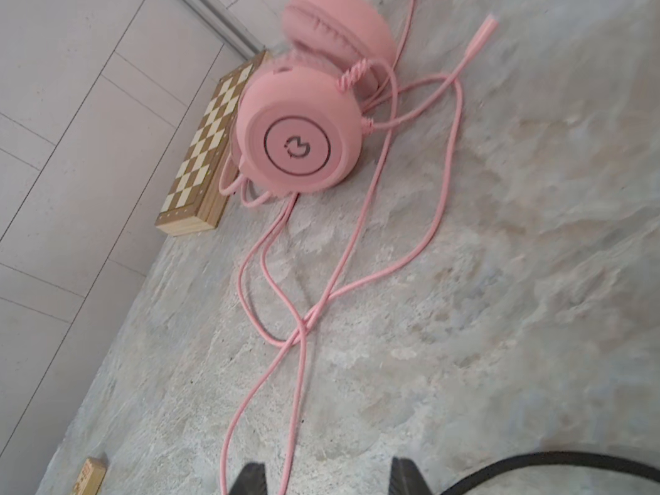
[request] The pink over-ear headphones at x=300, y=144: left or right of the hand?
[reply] Left for the pink over-ear headphones at x=300, y=144.
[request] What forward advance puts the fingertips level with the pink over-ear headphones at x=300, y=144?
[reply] 26.3 cm or so.
